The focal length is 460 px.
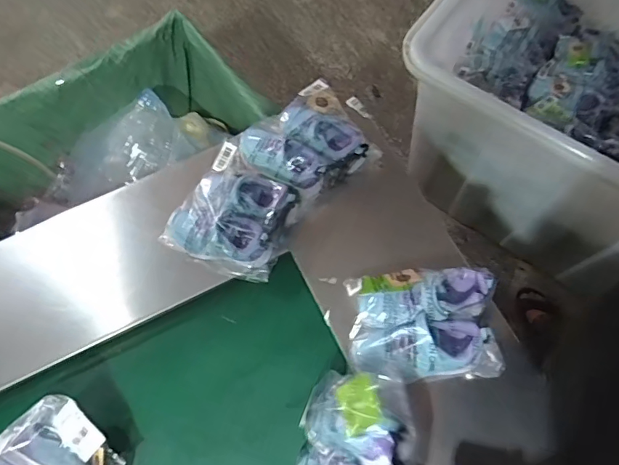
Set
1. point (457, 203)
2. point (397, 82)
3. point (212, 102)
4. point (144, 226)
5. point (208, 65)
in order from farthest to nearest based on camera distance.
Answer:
point (397, 82)
point (457, 203)
point (212, 102)
point (208, 65)
point (144, 226)

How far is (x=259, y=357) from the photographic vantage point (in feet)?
2.48

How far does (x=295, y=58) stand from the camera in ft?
6.09

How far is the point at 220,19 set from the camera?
1.88m

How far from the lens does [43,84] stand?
1008 millimetres

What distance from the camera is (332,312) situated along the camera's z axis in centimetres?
73.1

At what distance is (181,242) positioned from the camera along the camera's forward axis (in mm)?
753

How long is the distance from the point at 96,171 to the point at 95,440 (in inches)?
28.79

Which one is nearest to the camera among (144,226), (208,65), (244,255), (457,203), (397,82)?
(244,255)

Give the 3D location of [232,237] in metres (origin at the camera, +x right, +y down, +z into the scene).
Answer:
(-0.117, 0.008, 0.706)

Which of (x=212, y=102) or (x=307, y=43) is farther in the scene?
(x=307, y=43)

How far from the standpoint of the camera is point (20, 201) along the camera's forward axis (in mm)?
1207

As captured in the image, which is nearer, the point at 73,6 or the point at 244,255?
the point at 244,255

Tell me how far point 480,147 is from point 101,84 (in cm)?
92.1

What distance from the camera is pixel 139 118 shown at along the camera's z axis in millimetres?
1131

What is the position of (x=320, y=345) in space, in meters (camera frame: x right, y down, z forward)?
(0.018, 0.185, 0.757)

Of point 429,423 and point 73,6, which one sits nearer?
point 429,423

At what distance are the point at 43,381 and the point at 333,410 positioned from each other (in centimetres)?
46.6

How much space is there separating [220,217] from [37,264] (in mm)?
375

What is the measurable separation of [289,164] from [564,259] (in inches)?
39.11

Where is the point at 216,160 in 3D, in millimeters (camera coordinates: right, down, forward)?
(-158, -122, 793)

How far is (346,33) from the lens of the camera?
1930mm

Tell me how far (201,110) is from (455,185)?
0.85 meters
